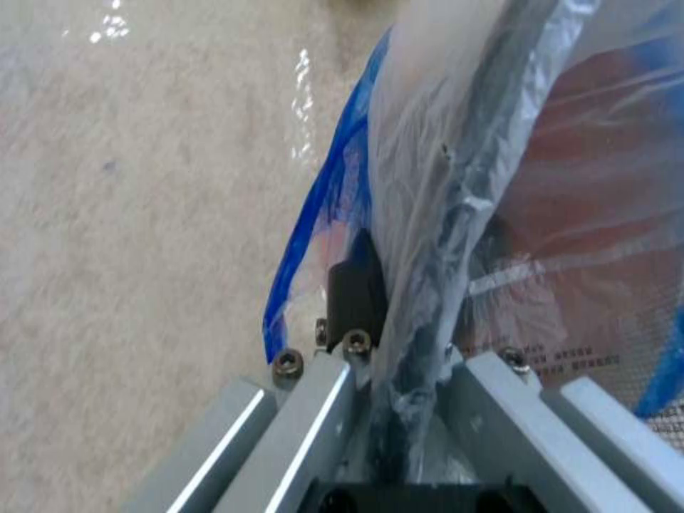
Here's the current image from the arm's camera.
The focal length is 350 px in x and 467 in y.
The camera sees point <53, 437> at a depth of 405 millimetres.
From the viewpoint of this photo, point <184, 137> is 431 millimetres away.
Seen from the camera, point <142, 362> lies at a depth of 430 millimetres.
